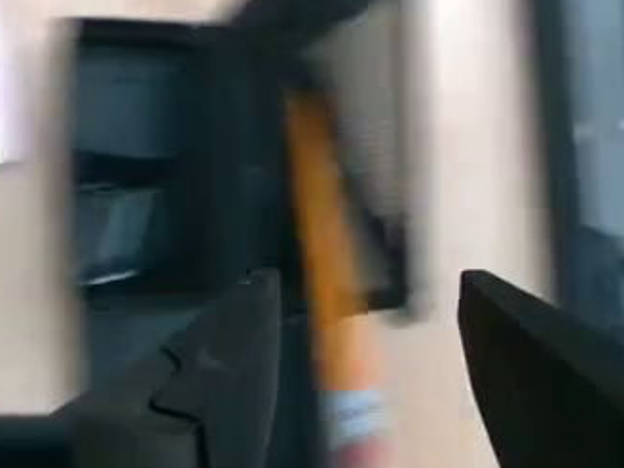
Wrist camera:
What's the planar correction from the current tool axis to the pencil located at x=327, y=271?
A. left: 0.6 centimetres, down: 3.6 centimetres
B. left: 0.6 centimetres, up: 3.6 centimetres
A
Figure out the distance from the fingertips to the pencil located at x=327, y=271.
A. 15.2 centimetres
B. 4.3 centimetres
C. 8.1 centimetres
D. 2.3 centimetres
C
